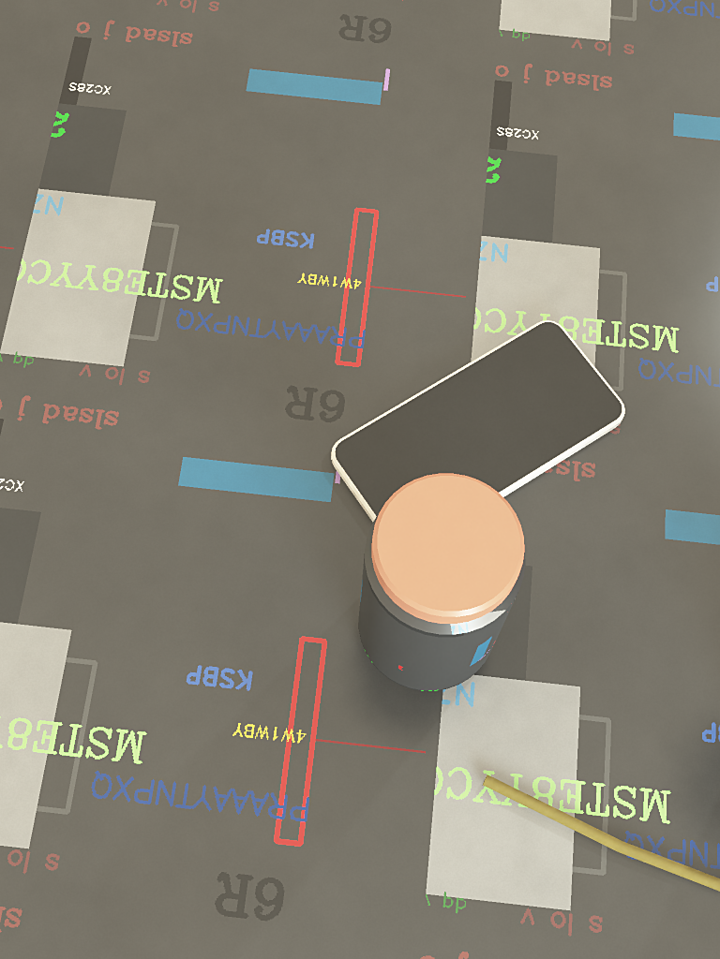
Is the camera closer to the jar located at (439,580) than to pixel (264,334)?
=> Yes.
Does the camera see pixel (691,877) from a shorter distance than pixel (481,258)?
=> Yes.
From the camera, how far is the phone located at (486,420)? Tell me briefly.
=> Looks like 29.5 inches.
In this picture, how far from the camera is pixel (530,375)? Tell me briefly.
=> 30.0 inches.
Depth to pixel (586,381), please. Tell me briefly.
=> 29.9 inches.
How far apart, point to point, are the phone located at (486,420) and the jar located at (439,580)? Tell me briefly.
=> ~7.5 inches
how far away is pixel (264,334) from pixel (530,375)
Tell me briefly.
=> It comes to 6.2 inches.
